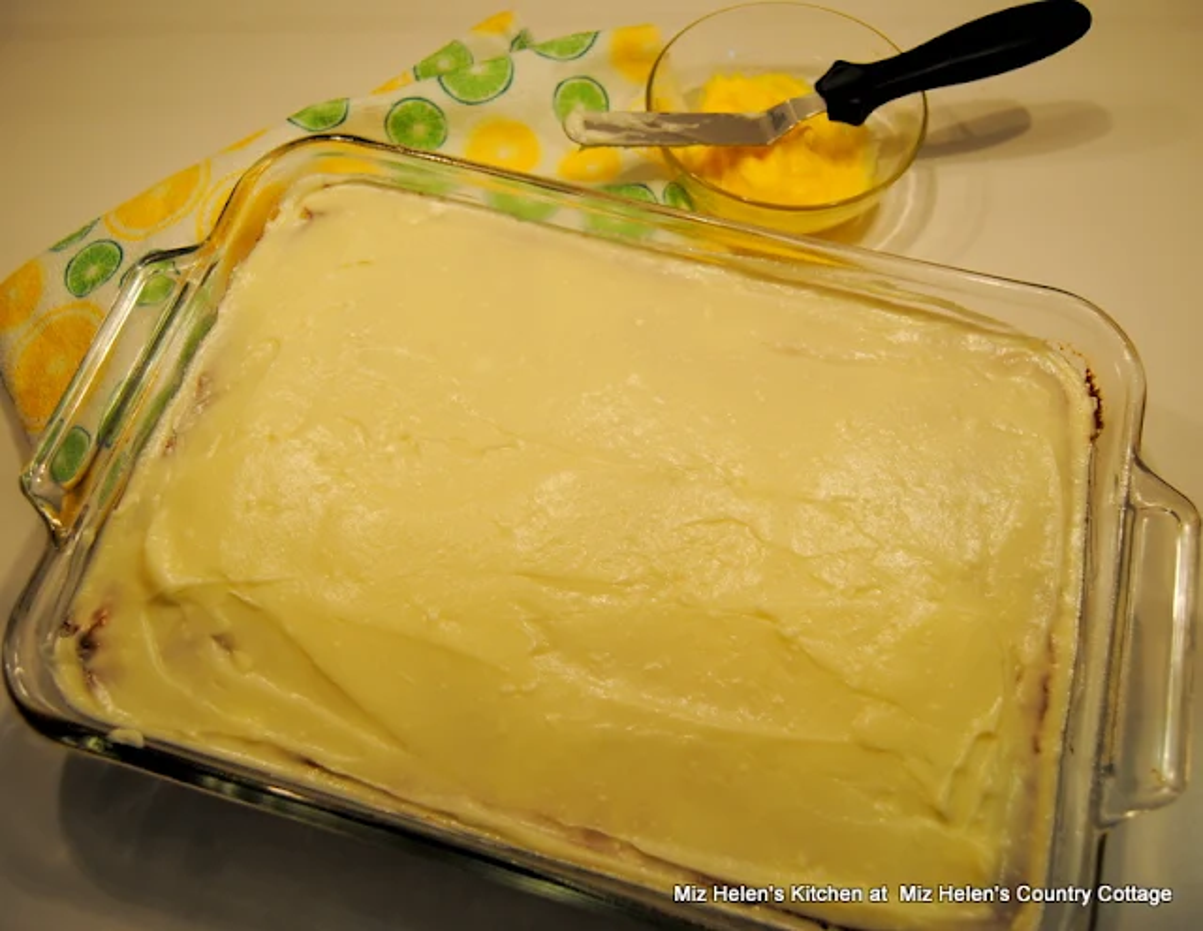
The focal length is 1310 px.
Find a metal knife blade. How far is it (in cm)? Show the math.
Location: (690, 126)
Edge pixels: (566, 132), (826, 108)
Size in the image = sqrt((826 - 566)**2 + (132 - 108)**2) = 261 px
True size ~ 10.1 cm
Distance = focal length * true size / size in the image = 1310 * 10.1 / 261 = 50.7 cm
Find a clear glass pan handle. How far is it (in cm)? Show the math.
Location: (1153, 651)
Edge pixels: (1141, 809), (1164, 482)
Size in the image = sqrt((1164 - 1141)**2 + (809 - 482)**2) = 328 px
True size ~ 10.6 cm
Distance = focal length * true size / size in the image = 1310 * 10.6 / 328 = 42.3 cm
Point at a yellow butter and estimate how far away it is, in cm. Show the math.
Location: (784, 160)
Edge pixels: (698, 108), (873, 181)
Size in the image = sqrt((873 - 698)**2 + (181 - 108)**2) = 190 px
True size ~ 7.6 cm
Distance = focal length * true size / size in the image = 1310 * 7.6 / 190 = 52.4 cm
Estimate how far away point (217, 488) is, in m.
0.42
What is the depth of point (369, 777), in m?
0.39
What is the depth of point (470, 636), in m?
0.40
